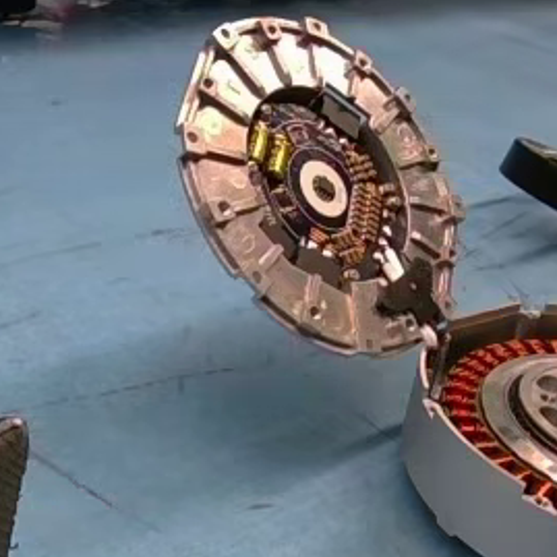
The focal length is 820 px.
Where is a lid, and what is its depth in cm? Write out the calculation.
Location: (324, 201)
Opposite edges: (237, 20), (396, 351)
Size in the image = √((396 − 237)² + (351 − 20)²) = 367 px
Physical size ≈ 9.2 cm
Distance from the camera = focal length × physical size ÷ size in the image = 820 × 9.2 ÷ 367 = 20.6 cm
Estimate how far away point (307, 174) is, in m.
0.209
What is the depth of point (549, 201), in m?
0.337
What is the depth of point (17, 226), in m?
0.310
